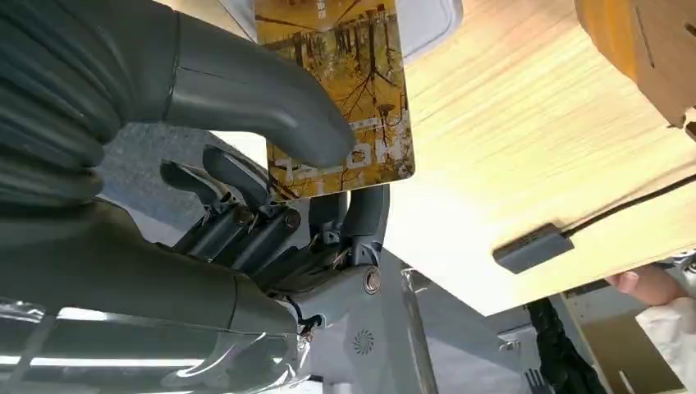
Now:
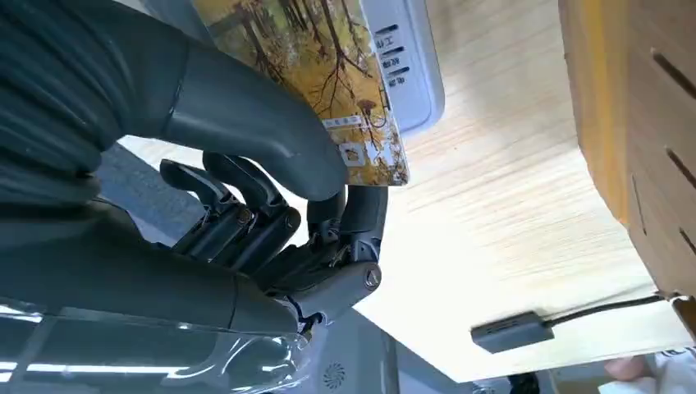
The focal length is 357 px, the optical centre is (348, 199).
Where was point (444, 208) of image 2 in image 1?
[453, 114]
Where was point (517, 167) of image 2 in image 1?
[520, 55]
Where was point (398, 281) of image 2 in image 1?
[417, 205]
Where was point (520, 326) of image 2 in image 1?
[540, 239]
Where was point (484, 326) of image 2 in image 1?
[505, 246]
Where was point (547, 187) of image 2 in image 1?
[551, 76]
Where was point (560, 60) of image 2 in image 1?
out of view
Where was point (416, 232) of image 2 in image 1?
[429, 146]
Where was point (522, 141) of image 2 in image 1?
[522, 25]
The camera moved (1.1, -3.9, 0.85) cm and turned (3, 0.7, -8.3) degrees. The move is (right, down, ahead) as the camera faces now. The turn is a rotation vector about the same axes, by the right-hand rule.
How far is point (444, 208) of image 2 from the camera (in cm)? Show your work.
Match in image 1: (453, 114)
Lens distortion: small
Without the rotation = (453, 114) rotated by (-3, -0.7, 8.3) degrees = (457, 149)
Parallax in y = 149 - 208 = -59 px
Pixels from centre = 149 - 199 = -50 px
Depth = (focal length · move down - pixels from centre · move ahead) / parallax = (357 · (-3.9) - (-50) · 0.85) / (-59) = (-1392.3 - (-42.5)) / (-59) = -1349.8 / (-59) = 22.9 cm
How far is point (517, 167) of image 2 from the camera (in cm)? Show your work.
Match in image 1: (520, 55)
Lens distortion: small
Without the rotation = (520, 55) rotated by (-3, -0.7, 8.3) degrees = (529, 102)
Parallax in y = 102 - 167 = -65 px
Pixels from centre = 102 - 199 = -97 px
Depth = (focal length · move down - pixels from centre · move ahead) / parallax = (357 · (-3.9) - (-97) · 0.85) / (-65) = (-1392.3 - (-82.45)) / (-65) = -1309.85 / (-65) = 20.2 cm
